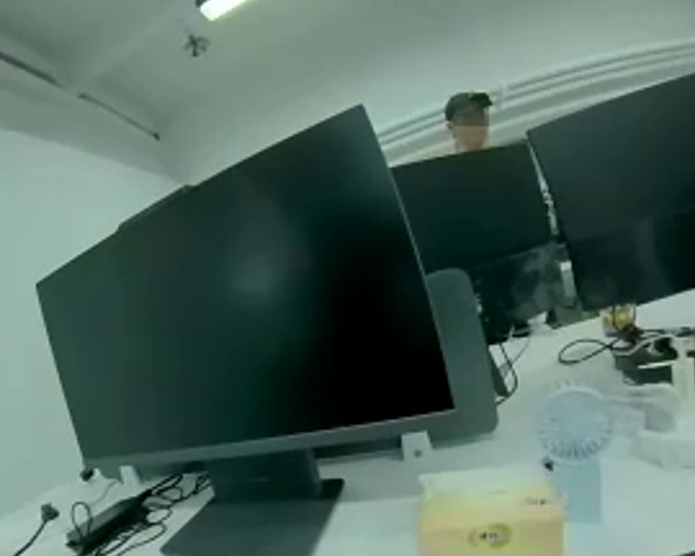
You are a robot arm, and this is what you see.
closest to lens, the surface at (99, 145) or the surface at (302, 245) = The surface at (302, 245)
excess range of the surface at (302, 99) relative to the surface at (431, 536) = 290.3 cm
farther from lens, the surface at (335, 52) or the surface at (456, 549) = The surface at (335, 52)
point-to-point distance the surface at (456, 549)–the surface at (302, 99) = 338.2 cm
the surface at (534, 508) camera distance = 28.7 cm
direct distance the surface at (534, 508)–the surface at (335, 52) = 347.5 cm
